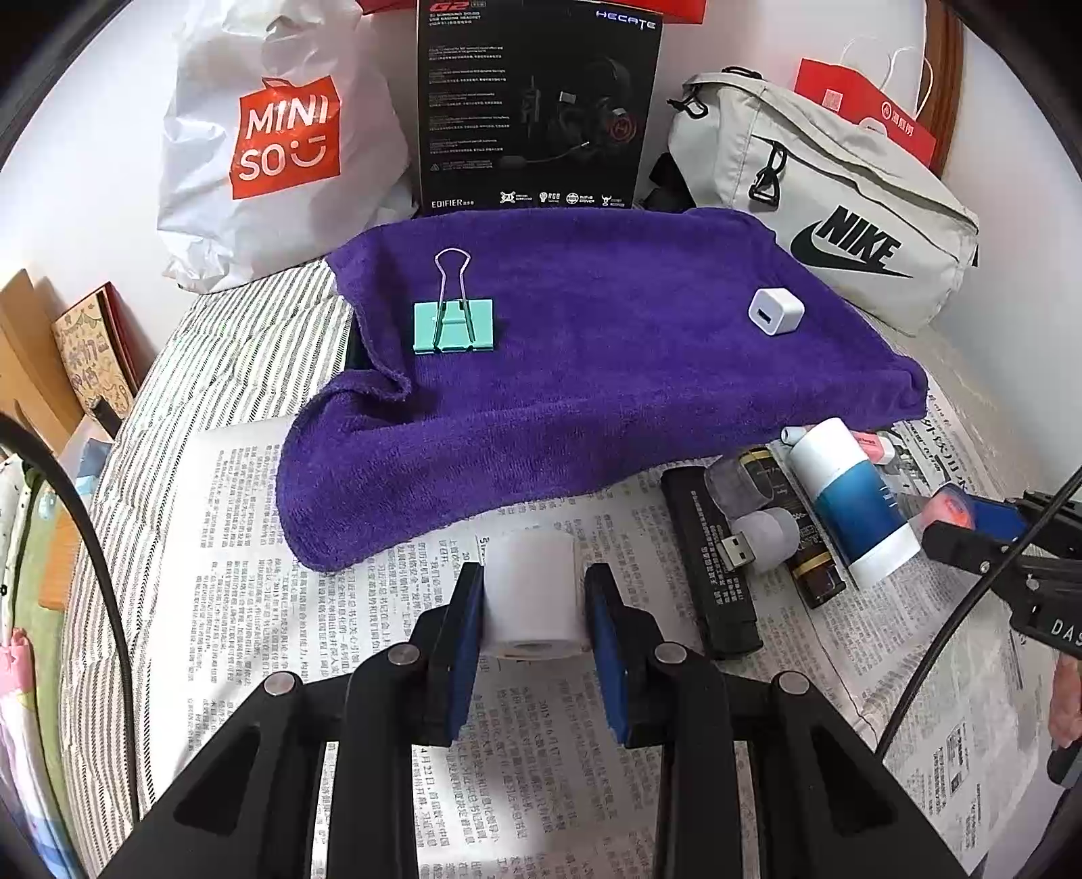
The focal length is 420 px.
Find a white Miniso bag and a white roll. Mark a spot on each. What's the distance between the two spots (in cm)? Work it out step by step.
White Miniso bag: at (283, 159), depth ≈ 18.7 cm
White roll: at (535, 606), depth ≈ 9.8 cm
Difference in the image plane ≈ 30.3 cm
Depth difference = 18.7 − 9.8 = 8.9 cm
Total distance = √(difference in the image plane² + depth difference²) = √(30.3² + 8.9²) = 31.6 cm
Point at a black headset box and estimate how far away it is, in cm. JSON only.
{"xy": [550, 145], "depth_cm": 29.1}
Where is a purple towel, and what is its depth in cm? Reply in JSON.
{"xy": [629, 358], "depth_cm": 21.0}
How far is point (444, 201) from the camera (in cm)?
32.3
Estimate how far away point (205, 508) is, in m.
0.145
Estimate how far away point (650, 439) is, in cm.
15.4
